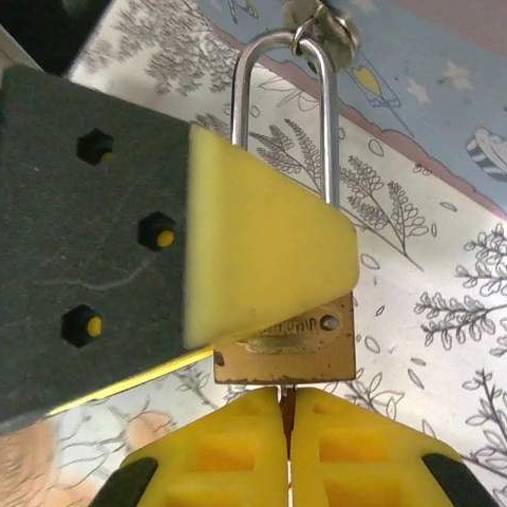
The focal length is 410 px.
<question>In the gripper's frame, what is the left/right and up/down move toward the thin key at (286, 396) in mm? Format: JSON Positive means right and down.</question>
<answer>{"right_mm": -1, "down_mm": -9}</answer>
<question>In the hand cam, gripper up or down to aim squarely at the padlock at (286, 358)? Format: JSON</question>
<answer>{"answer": "up"}</answer>
